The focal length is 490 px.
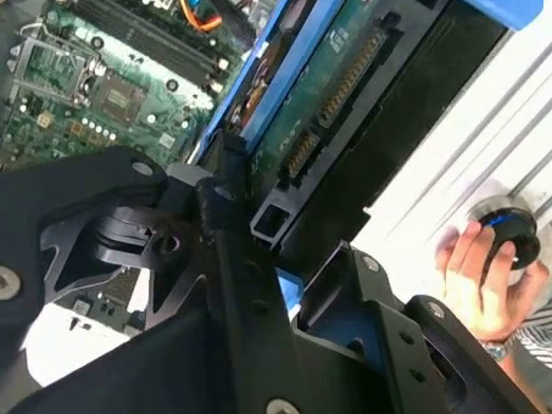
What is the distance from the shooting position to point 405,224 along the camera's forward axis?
0.537 m

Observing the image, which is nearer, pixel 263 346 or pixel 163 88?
pixel 263 346

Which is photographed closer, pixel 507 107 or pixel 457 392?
pixel 457 392

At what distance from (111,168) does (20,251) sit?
3.5 centimetres

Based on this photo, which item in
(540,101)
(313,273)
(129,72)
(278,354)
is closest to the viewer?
(278,354)

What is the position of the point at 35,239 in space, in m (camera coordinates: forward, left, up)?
(0.074, 0.038, -0.005)

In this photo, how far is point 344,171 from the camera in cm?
12.5

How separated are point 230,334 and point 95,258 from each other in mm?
47

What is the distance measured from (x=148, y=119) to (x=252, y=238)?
0.381 metres

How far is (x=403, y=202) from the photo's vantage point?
0.524 metres

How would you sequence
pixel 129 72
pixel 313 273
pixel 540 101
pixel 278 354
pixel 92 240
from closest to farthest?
pixel 278 354, pixel 92 240, pixel 313 273, pixel 129 72, pixel 540 101

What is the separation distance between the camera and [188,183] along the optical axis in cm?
12.2

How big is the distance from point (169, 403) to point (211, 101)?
0.406m

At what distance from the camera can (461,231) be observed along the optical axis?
1.774 feet

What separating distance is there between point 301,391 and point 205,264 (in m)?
0.034

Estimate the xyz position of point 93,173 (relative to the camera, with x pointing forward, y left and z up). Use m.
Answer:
(0.097, 0.037, 0.007)

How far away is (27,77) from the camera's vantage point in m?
0.422

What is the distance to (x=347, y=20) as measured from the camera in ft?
0.419

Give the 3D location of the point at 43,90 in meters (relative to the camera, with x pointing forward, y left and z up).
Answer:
(0.430, 0.215, 0.108)

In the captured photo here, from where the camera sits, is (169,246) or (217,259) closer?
(217,259)

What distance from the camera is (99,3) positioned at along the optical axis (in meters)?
0.393

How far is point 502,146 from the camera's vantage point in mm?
495

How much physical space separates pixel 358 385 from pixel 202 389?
0.099 ft
